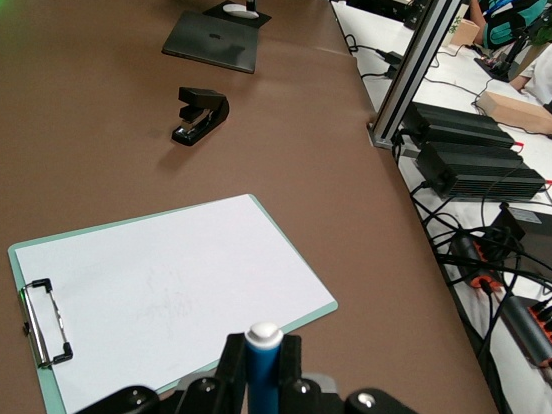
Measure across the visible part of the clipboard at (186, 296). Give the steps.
Real size ≈ 29.8 cm
Edges: (43, 331), (309, 267)
Size in the image = √((309 − 43)² + (331 − 267)²) = 274 px
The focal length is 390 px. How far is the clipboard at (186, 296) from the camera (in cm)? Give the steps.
Distance from the camera = focal length × real size / size in the image = 390 × 29.8 / 274 = 42.4 cm
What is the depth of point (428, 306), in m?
0.519
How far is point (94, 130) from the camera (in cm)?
60.1
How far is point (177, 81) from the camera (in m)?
0.787
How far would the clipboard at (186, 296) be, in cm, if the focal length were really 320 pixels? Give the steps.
Distance from the camera = focal length × real size / size in the image = 320 × 29.8 / 274 = 34.8 cm
